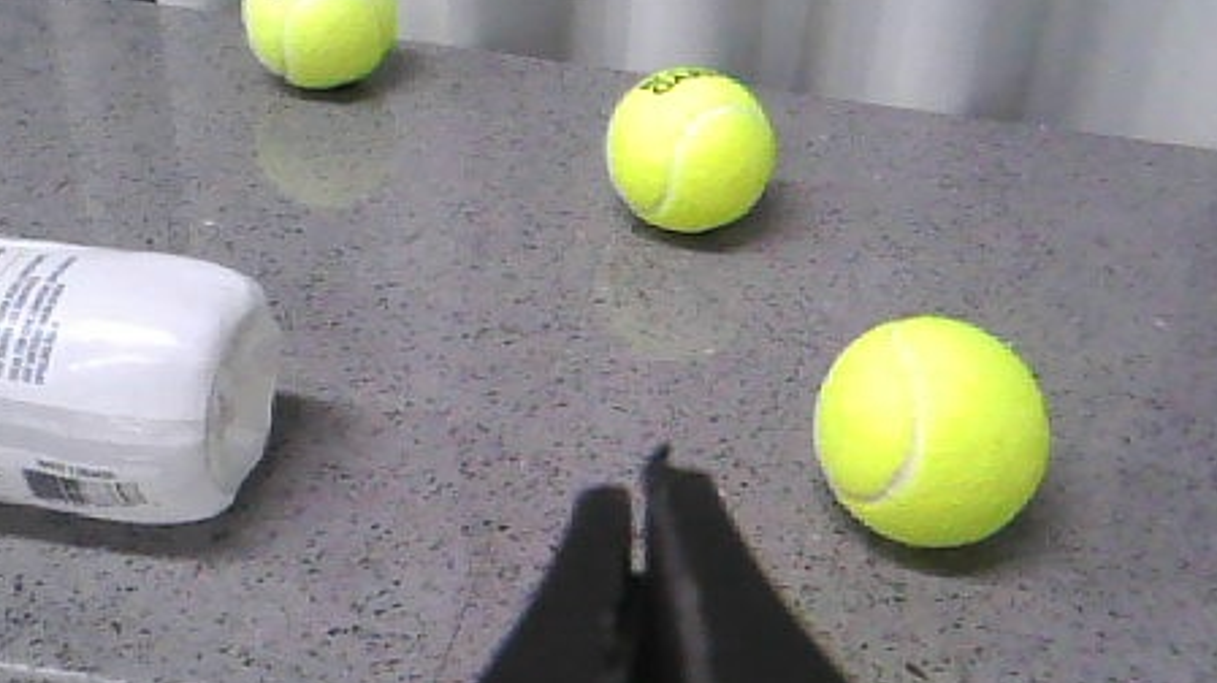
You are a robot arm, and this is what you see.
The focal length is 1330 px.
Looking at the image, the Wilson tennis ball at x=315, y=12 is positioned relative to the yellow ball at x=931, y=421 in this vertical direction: up.
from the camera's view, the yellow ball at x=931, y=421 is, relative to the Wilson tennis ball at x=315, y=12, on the right.
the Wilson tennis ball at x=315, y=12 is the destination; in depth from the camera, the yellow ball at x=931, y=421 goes farther
